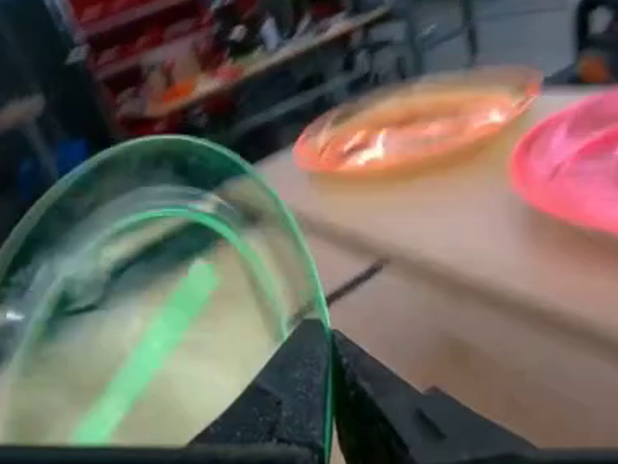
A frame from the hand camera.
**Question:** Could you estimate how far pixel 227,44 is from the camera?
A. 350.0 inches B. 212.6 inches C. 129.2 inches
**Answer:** C

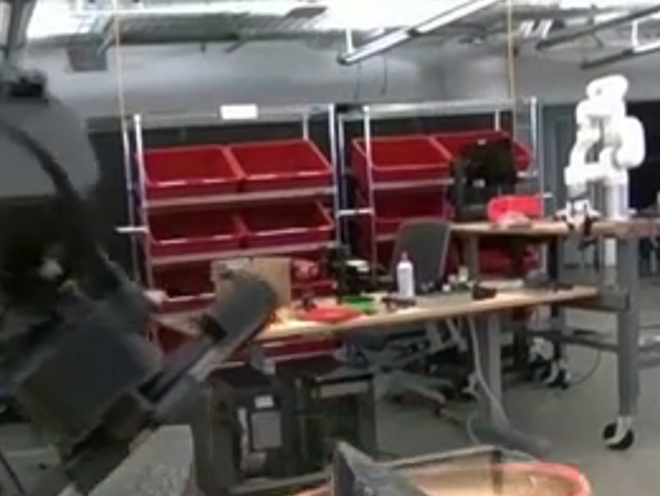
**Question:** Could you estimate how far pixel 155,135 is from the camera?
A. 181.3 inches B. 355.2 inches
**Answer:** A

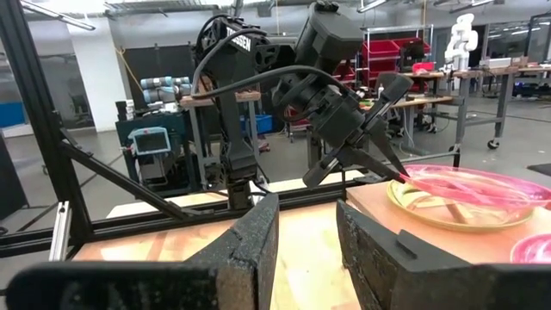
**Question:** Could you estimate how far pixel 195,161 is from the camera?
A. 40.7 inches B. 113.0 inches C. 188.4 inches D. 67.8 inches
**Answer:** B

